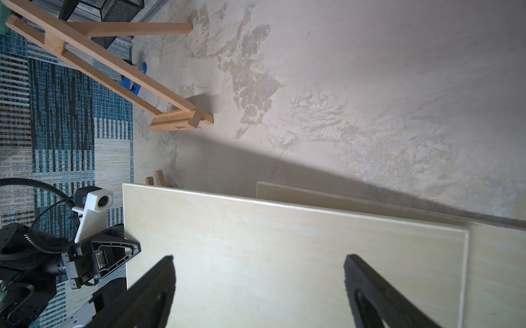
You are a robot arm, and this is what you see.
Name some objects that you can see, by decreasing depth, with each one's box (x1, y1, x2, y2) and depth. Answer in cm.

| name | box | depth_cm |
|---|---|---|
| wooden easel | [145, 170, 167, 187] | 48.1 |
| wooden easel | [2, 0, 213, 131] | 23.3 |

